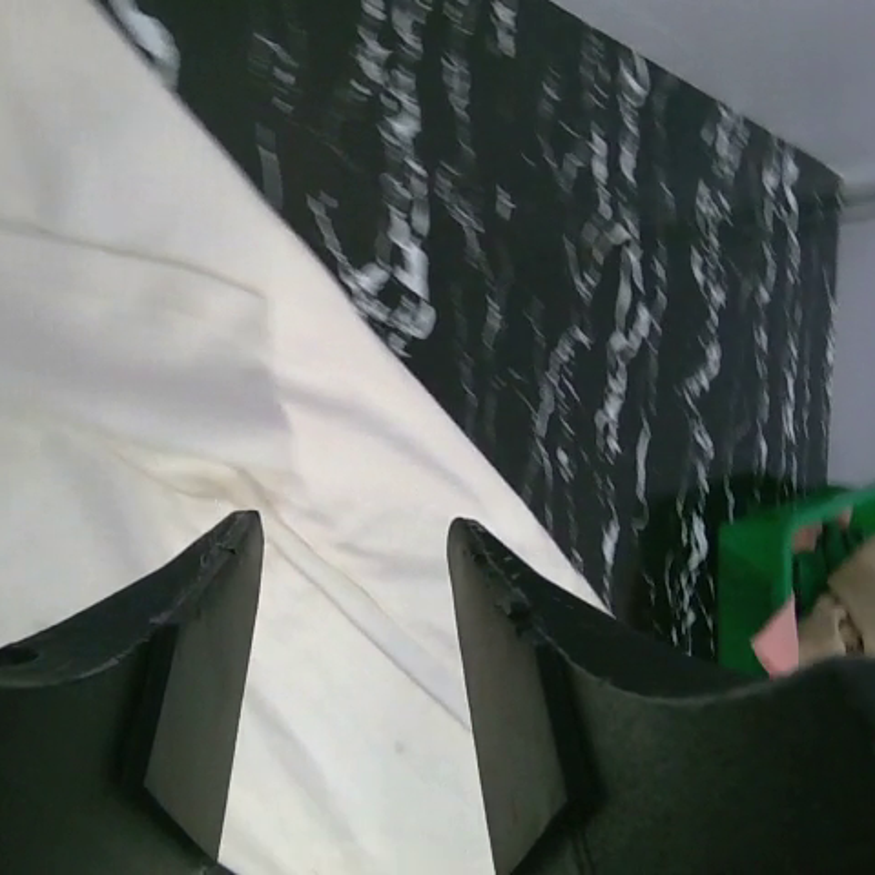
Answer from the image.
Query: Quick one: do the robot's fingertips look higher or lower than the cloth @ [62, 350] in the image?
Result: lower
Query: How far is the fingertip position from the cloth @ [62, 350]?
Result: 0.176 m
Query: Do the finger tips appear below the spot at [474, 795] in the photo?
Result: no
